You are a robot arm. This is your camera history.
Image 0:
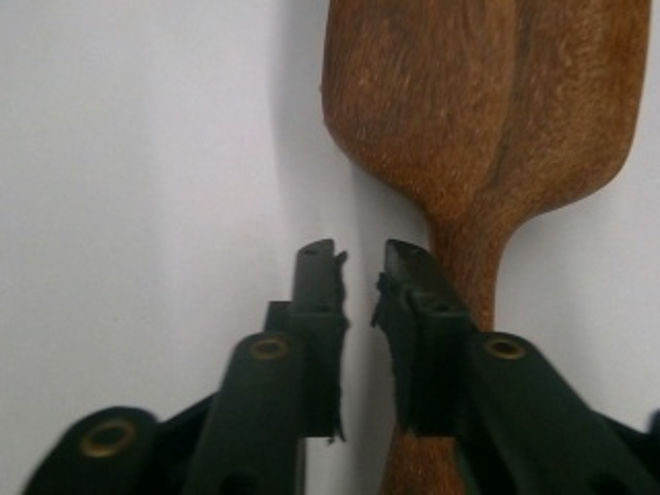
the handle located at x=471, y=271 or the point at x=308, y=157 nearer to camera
handle located at x=471, y=271
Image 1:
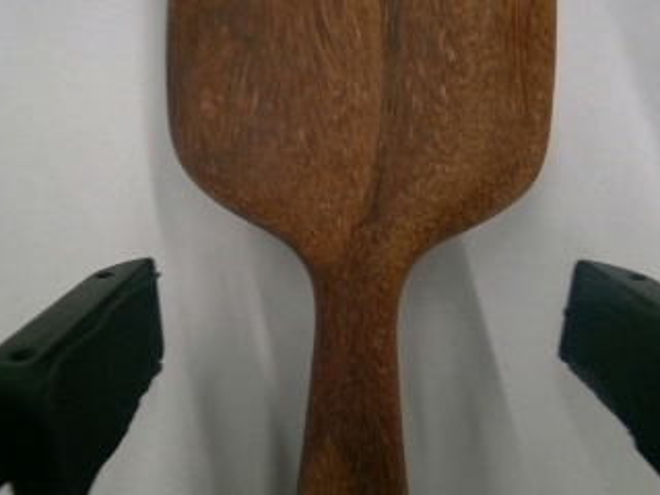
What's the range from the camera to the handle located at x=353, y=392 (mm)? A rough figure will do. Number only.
86
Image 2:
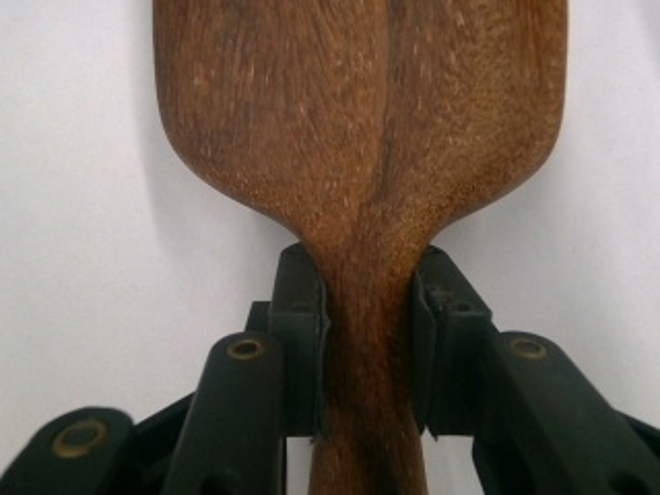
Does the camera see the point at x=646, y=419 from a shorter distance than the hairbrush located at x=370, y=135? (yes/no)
No.
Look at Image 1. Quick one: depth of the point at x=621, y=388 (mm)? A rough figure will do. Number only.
76
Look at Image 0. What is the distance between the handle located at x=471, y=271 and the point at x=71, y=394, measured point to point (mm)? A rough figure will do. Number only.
116
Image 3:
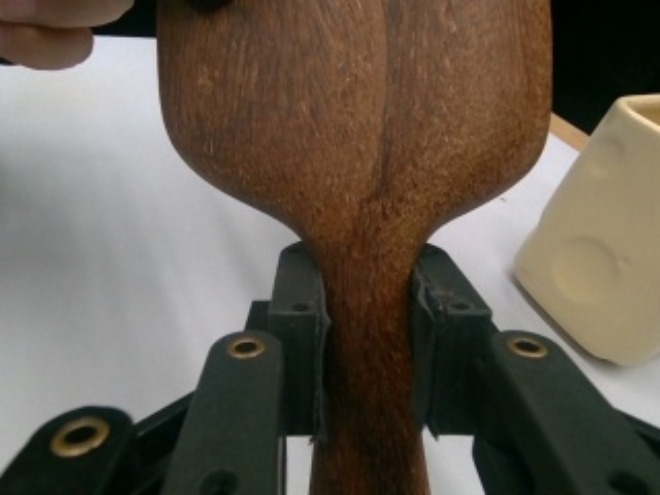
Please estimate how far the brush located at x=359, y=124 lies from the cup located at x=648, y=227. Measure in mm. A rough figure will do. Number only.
176
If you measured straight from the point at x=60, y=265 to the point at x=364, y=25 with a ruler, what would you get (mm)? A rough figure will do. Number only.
200
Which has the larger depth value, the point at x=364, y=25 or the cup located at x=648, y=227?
cup located at x=648, y=227
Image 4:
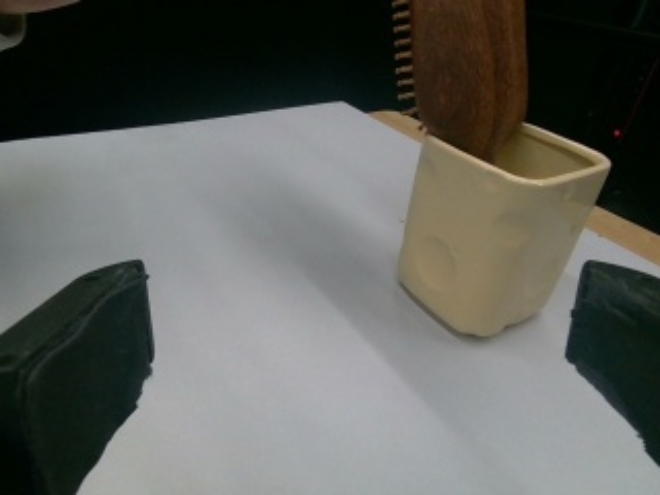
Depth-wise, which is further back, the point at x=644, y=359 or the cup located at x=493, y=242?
cup located at x=493, y=242
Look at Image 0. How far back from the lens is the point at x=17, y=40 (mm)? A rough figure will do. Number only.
144
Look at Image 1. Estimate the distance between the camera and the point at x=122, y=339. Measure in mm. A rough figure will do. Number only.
74
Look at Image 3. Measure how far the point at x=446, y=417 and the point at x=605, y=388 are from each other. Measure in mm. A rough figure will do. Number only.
192
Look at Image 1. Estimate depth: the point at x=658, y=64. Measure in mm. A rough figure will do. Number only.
134
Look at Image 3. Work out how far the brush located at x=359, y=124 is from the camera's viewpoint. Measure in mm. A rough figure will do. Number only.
70
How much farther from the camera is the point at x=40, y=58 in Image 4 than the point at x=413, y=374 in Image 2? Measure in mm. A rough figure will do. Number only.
508
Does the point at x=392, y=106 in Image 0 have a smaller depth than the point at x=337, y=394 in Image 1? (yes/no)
No.
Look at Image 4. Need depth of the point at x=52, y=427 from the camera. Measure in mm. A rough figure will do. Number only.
60
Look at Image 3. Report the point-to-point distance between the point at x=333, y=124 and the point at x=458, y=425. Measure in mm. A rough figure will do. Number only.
52
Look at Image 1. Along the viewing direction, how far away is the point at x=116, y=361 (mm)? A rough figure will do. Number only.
72
